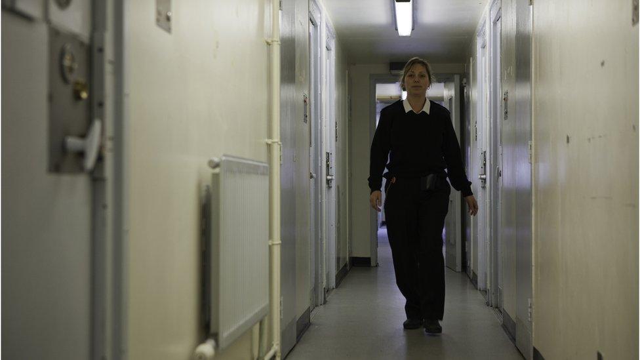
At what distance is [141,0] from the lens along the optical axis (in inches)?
58.7

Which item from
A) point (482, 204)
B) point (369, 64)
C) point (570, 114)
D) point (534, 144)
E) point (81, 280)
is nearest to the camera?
point (81, 280)

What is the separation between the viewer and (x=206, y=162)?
1989mm

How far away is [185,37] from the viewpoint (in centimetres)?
178

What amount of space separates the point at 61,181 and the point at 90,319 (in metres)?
0.29

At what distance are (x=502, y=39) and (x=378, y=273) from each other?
3039mm

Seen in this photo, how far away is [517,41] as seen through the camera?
10.3 feet

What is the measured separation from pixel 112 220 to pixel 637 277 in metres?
1.16

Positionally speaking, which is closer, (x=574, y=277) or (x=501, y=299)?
(x=574, y=277)

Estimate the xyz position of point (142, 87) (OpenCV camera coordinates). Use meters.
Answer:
(-0.39, -0.20, 1.49)

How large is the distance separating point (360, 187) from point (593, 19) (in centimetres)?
500

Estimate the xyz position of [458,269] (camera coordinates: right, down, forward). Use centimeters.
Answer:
(128, 83, 625)

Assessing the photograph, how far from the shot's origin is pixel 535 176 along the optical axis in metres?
2.71

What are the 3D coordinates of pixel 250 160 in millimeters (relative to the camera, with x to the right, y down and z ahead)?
(-231, -64, 2250)

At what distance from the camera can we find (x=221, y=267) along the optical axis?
6.19 ft

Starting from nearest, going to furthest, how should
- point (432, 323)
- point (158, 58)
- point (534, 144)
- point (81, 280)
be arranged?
point (81, 280) → point (158, 58) → point (534, 144) → point (432, 323)

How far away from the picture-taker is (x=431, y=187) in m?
3.46

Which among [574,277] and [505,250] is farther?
[505,250]

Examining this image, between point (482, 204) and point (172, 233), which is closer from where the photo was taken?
point (172, 233)

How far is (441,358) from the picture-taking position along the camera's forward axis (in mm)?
3021

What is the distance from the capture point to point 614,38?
1694mm

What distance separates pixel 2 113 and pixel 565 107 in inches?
68.4

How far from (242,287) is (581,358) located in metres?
1.07
